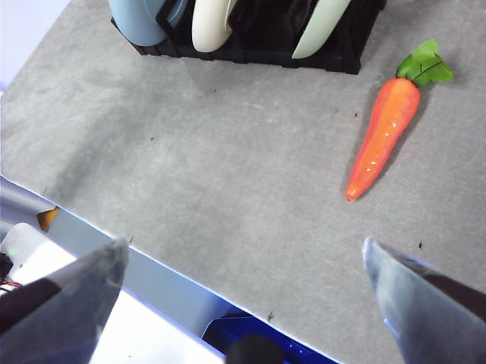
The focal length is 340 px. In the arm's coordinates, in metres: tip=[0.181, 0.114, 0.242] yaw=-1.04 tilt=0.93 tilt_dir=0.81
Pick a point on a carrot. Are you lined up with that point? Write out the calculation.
Carrot: pixel (397, 102)
Going straight down, the gripper lands at: (333, 321)
Offset right in the image ≈ 0.096 m
Offset up in the image ≈ 0.202 m
Image right, in the arm's axes = (cos(yaw), sin(yaw)) = (cos(-1.04), sin(-1.04)) = (0.506, -0.862)
Image up, in the arm's axes = (-sin(yaw), cos(yaw)) = (0.862, 0.506)
Move = offset right × image right + offset up × image up = 0.096 × (0.506, -0.862) + 0.202 × (0.862, 0.506) = (0.223, 0.019) m
New position = tip + move = (0.181, 0.114) + (0.223, 0.019) = (0.404, 0.133) m
Distance to move = √(0.223² + 0.019²) = 0.224 m
Lined up (within 0.02 m)? 0.224 ≥ 0.02, so no
